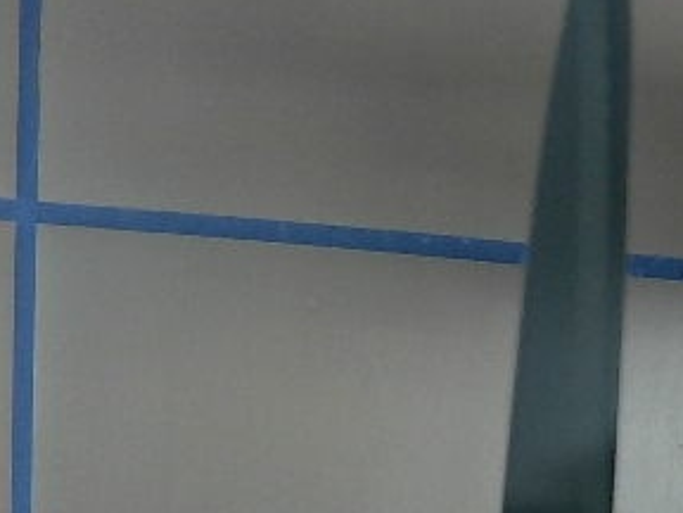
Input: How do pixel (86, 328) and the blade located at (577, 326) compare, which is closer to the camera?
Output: the blade located at (577, 326)
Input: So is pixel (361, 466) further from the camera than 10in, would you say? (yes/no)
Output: yes
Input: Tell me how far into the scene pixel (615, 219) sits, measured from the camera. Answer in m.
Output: 0.149m
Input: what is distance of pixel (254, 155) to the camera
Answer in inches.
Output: 19.6in
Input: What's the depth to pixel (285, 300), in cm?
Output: 50.2cm
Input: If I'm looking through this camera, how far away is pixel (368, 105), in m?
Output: 0.488m
